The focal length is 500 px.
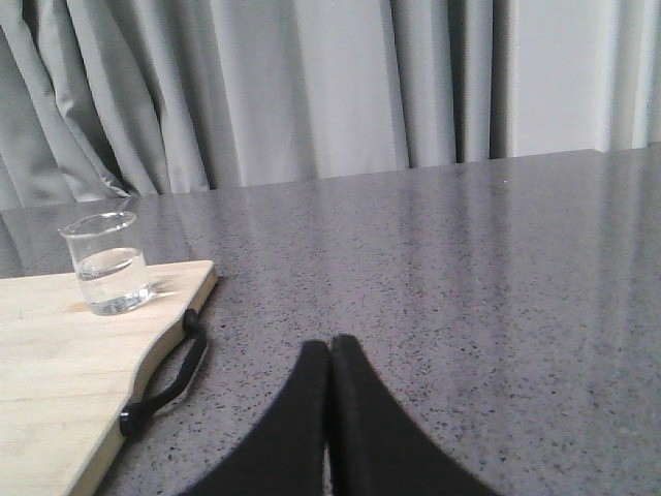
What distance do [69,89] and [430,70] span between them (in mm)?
480

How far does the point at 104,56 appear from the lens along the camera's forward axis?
0.665 metres

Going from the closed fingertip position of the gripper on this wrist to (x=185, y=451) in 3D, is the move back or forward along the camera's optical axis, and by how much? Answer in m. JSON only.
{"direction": "forward", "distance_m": 0.124}

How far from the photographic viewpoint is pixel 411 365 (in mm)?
284

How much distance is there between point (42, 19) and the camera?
0.649 m

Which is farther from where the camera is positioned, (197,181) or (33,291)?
(197,181)

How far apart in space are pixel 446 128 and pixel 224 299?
1.478 feet

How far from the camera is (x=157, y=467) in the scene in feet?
0.766

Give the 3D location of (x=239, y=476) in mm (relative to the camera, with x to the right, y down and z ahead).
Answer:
(-12, 30, 65)

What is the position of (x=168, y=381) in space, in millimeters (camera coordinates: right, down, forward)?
(-97, 85, 298)

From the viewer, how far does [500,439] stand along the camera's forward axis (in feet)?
0.741

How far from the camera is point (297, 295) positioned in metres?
0.384

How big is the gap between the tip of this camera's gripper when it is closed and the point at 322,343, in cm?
1.1

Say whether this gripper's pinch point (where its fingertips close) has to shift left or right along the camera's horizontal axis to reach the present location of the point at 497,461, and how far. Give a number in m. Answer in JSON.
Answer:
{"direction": "right", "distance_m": 0.068}

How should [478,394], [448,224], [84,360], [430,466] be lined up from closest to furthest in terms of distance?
[430,466]
[478,394]
[84,360]
[448,224]

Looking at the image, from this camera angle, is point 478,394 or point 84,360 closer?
point 478,394

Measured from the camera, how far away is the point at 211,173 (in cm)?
75.5

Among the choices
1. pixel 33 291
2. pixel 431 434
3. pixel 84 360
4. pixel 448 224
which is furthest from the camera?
pixel 448 224

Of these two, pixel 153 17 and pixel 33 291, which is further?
pixel 153 17

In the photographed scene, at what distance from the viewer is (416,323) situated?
1.068 ft

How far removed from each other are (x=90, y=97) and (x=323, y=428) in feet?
2.414

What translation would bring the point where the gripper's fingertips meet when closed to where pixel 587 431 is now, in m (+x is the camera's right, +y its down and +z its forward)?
(0.110, 0.054, 0.107)

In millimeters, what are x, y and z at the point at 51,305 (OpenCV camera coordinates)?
(-209, 50, 376)

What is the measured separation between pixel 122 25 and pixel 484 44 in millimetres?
484

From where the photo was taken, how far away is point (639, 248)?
393 mm

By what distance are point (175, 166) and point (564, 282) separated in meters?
0.572

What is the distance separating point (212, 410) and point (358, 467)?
0.724 ft
